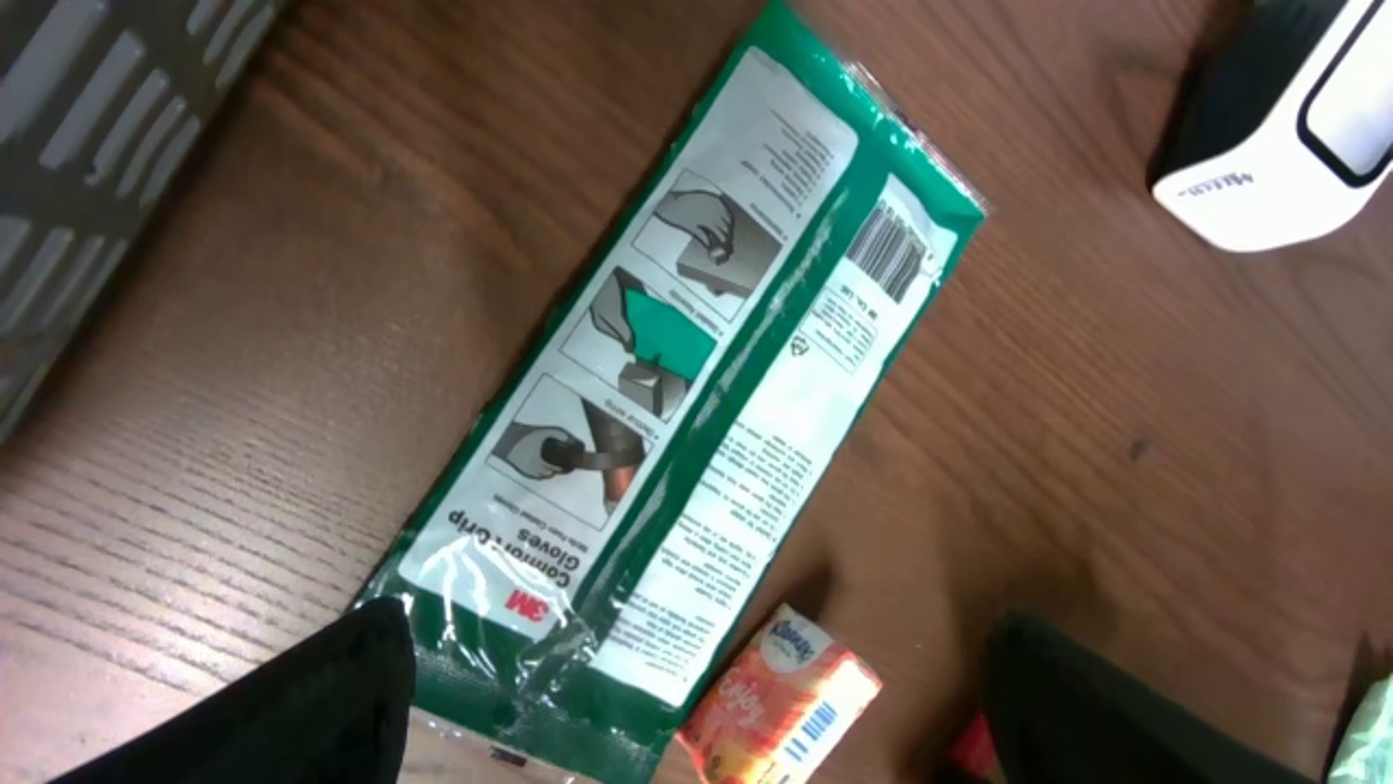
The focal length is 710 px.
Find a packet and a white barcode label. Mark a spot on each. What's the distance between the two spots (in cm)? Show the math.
Packet: pixel (597, 530), depth ≈ 26.7 cm
White barcode label: pixel (886, 251), depth ≈ 30.7 cm
Offset in the image plane ≈ 16.5 cm
Depth offset = 30.7 − 26.7 = 4.0 cm
Total distance = √(offset in the image plane² + depth offset²) = √(16.5² + 4.0²) = 17.0 cm
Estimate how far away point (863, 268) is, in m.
0.30
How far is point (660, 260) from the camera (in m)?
0.27
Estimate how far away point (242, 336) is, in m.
0.23
